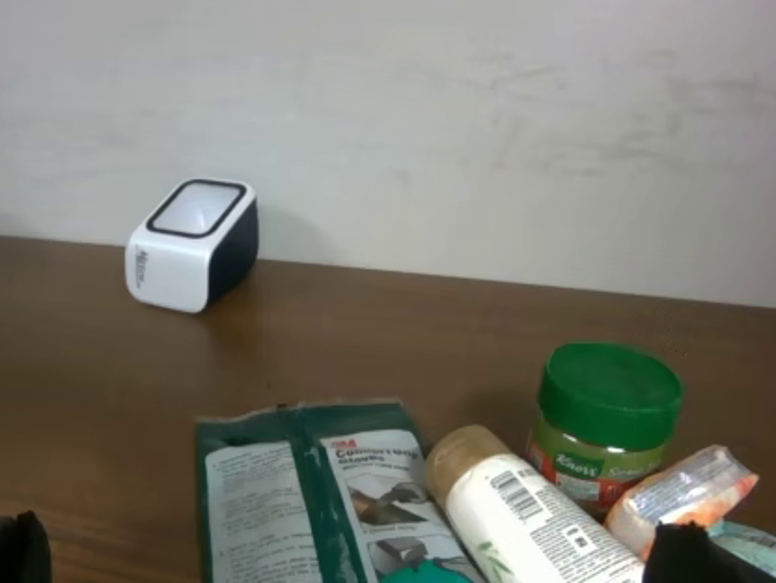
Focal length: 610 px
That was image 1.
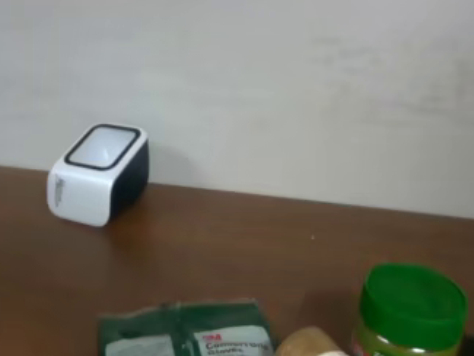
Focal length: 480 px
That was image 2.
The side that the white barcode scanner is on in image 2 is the left.
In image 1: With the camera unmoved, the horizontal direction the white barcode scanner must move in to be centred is right.
